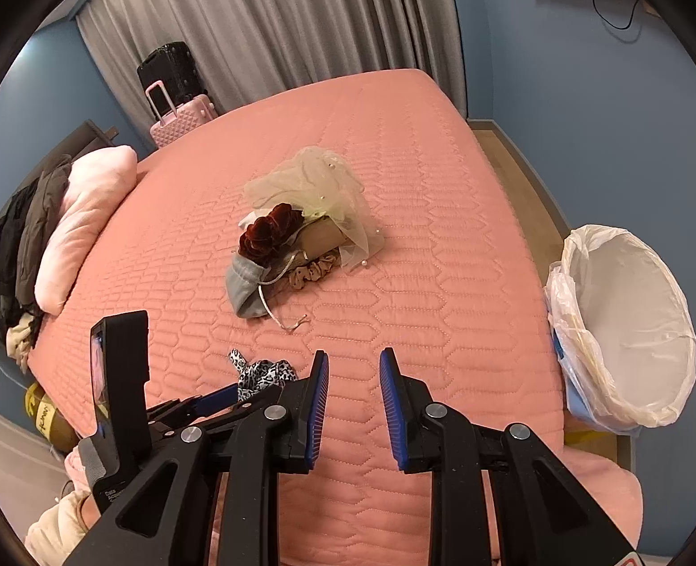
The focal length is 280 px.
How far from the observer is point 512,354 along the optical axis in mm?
209

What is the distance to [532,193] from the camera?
991 millimetres

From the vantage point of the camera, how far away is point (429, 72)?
119.4 centimetres

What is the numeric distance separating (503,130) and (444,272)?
149.9 centimetres

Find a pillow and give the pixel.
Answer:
[84,225]

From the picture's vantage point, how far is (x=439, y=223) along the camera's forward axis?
1.038ft

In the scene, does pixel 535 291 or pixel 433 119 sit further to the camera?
pixel 433 119

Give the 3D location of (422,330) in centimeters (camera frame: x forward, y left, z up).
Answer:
(24.3, -6.7, -4.3)

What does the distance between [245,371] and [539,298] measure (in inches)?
11.79

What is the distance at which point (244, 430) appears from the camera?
0.07 m

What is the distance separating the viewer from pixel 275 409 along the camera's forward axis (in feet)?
0.26

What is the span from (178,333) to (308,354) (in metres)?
0.20

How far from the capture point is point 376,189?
0.38 m

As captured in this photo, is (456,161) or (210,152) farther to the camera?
(210,152)

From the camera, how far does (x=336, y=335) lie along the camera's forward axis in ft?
0.85

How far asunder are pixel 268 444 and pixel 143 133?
2.52 m

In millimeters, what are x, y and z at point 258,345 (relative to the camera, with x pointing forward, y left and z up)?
(275, 93, -65)

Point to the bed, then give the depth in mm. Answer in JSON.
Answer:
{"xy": [440, 242], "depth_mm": 298}

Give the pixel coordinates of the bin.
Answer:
[627, 323]

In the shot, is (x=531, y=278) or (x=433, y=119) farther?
(x=433, y=119)
